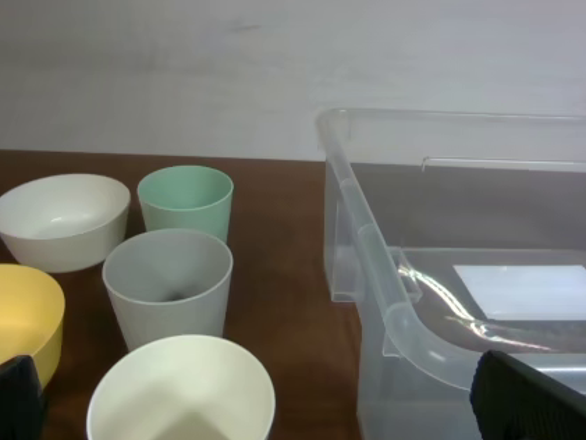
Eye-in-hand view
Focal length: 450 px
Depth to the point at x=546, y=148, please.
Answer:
40.3 cm.
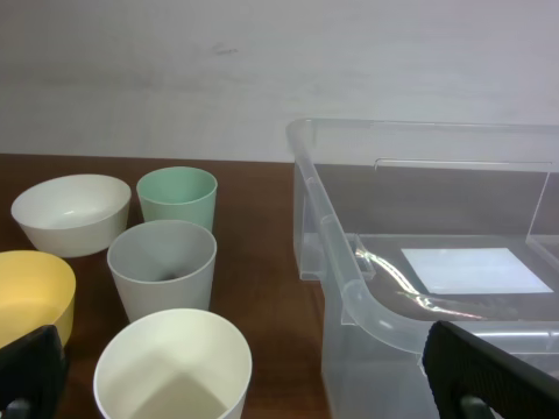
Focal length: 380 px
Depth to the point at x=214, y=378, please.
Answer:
23.0 cm.
